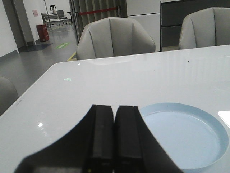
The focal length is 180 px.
(1) Let me know the depth of the spot at pixel column 159, row 153. Use a full sentence.
Solution: The photo places the spot at pixel column 159, row 153 at a depth of 7.3 cm.
(2) Could you work out the distance between the spot at pixel column 5, row 103 and the plate @ column 183, row 135? Use a full sentence.
Solution: Measured point to point, the spot at pixel column 5, row 103 and the plate @ column 183, row 135 are 65.0 cm apart.
(3) Which of the two, the spot at pixel column 5, row 103 or the plate @ column 183, row 135, is further from the camera? Use a full sentence.
Solution: Between the spot at pixel column 5, row 103 and the plate @ column 183, row 135, the object deeper in the scene is the spot at pixel column 5, row 103.
(4) Depth of the spot at pixel column 30, row 104 from the viewer? Use a full sentence.
Solution: Relative to the camera, the spot at pixel column 30, row 104 sits at a depth of 54.3 cm.
